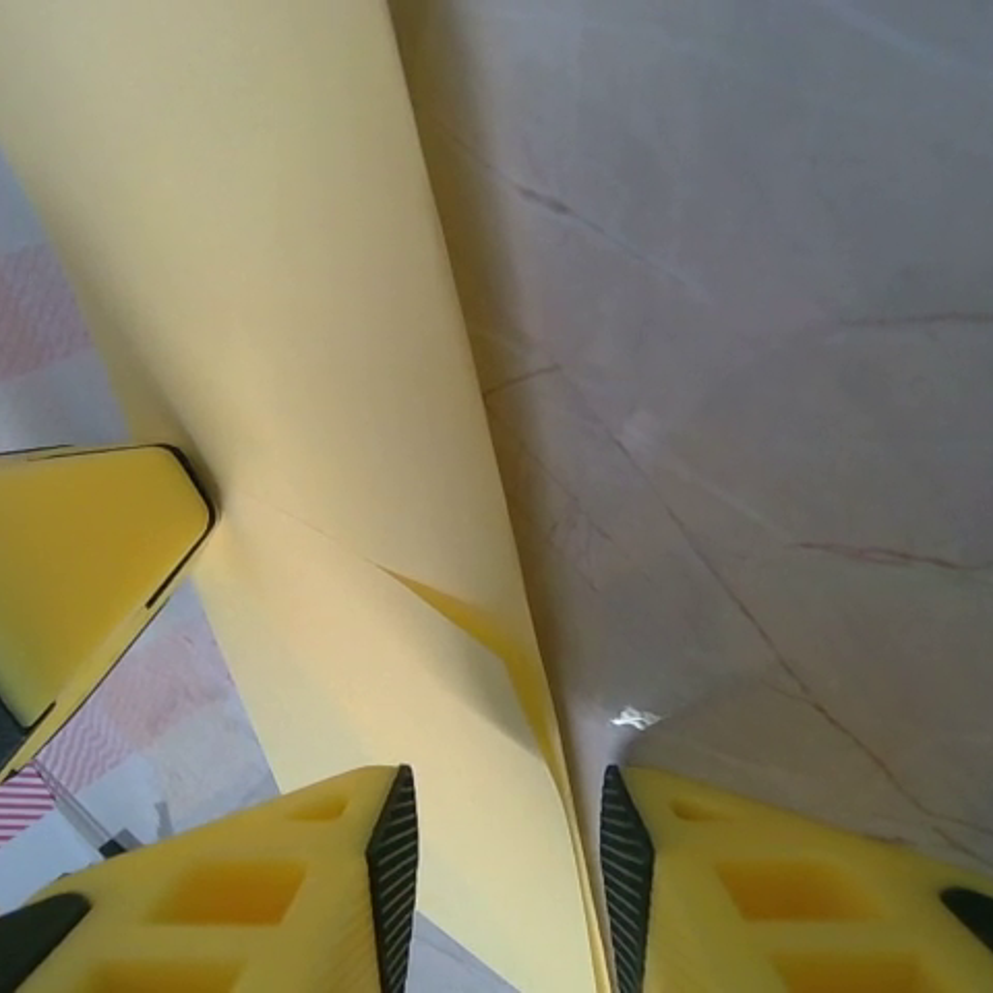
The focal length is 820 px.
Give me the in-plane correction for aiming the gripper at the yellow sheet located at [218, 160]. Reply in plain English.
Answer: About 3.1 centimetres to the left and 6.7 centimetres up.
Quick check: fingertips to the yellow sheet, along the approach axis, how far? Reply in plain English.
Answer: Something like 2.5 centimetres.
